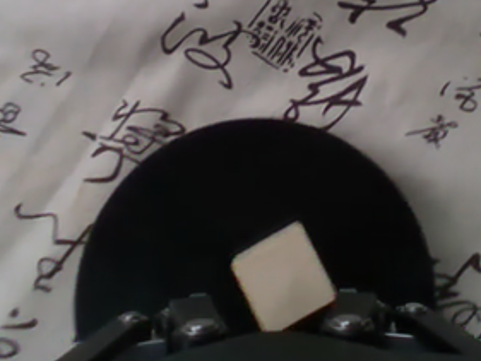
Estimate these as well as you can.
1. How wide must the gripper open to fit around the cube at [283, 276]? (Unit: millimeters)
roughly 31 millimeters
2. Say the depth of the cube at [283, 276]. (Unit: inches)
roughly 11.4 inches
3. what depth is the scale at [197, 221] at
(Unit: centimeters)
roughly 32.0 centimeters
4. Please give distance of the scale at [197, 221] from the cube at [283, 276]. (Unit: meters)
roughly 0.049 meters
